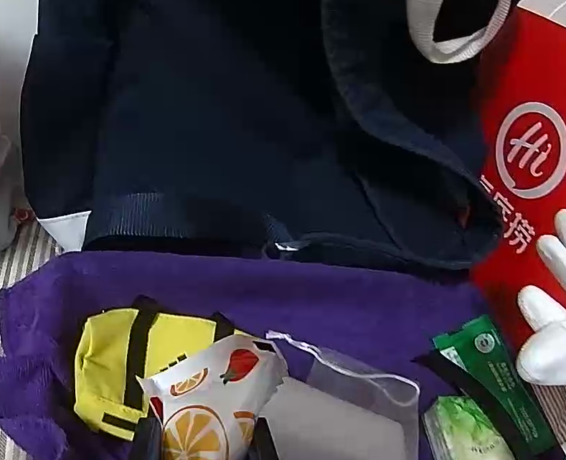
Q: Estimate how far from the lens the point at (120, 247) is. (in centimeters) Number only.
A: 26.2
Q: Tell me how far it is between the point at (120, 247) and the point at (9, 59). (in centimeters) Number only.
A: 19.9
Q: What distance is the point at (9, 59) from the camera at? (in centimeters) Number only.
A: 29.3
Q: closer one? the point at (412, 14) / the point at (157, 95)
A: point at (412, 14)
Q: Guess how far the point at (164, 169) is from the lens. (in centimeters) Number only.
A: 29.9
Q: Could you estimate how far the point at (250, 130) is from the camera? (in centimeters) Number only.
A: 33.4
Q: Estimate depth: the point at (96, 293). (in centimeters) Number only.
A: 24.4
Q: how far apart the point at (412, 14) and the point at (96, 293)
(in centimeters) Number only.
A: 24.5
